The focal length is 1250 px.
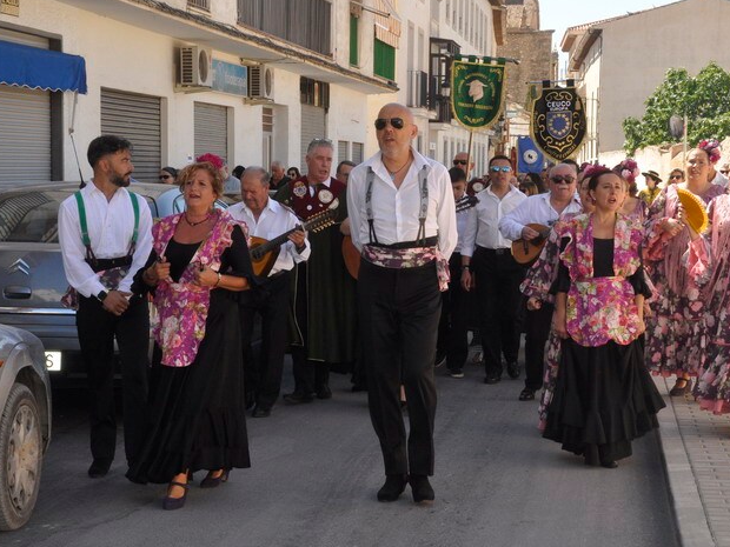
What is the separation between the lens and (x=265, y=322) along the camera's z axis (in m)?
9.40

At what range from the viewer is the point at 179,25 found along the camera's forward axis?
18.1m

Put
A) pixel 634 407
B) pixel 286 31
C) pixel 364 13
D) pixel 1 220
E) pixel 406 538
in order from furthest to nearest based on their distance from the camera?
pixel 364 13, pixel 286 31, pixel 1 220, pixel 634 407, pixel 406 538

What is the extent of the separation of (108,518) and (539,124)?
16.0m

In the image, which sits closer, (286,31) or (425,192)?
(425,192)

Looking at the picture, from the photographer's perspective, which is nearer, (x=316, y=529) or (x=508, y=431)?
(x=316, y=529)

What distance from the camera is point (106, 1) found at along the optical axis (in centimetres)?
1568

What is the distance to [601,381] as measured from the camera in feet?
24.6

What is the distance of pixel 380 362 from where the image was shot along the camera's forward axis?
6616 mm

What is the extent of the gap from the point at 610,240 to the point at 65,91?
10.1 m

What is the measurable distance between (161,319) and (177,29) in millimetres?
12907

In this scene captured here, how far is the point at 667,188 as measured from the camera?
9.31 m

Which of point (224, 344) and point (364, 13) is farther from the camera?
point (364, 13)

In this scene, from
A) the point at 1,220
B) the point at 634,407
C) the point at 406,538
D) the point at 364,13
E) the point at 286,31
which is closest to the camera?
the point at 406,538

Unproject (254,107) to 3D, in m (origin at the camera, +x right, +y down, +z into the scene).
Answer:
(-2.15, -3.25, 24.46)

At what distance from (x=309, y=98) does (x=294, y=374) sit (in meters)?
18.5

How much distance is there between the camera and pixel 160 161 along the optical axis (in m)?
19.8

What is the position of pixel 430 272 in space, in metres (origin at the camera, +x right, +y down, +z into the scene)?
(0.34, -0.01, 6.59)

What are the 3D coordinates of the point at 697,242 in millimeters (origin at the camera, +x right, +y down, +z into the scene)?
(2276, -210, 8570)

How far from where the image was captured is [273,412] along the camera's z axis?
31.1 ft

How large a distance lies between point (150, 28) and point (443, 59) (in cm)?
2713

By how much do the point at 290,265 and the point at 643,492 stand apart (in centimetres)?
333

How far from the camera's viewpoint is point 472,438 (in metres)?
8.54
